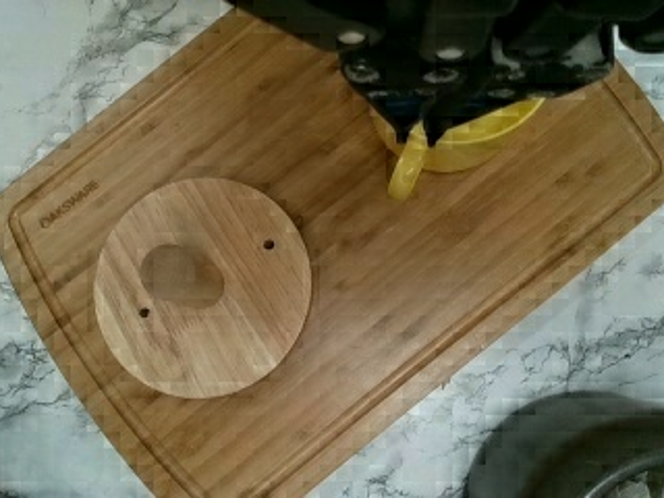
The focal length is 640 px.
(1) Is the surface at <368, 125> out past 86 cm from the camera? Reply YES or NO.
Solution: NO
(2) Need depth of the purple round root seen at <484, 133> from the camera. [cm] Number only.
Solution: Can't see any purple round root
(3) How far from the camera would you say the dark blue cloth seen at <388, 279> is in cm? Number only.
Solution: No dark blue cloth in this image
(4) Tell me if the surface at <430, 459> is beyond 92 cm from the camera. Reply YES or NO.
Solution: NO
